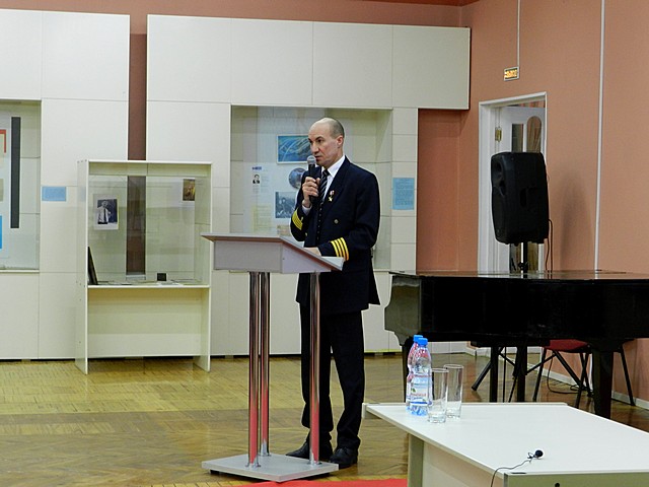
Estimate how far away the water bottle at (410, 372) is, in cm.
414.2
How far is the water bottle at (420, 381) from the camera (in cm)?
408.4
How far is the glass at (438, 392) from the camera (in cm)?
393.7
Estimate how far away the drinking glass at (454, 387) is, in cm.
401.8
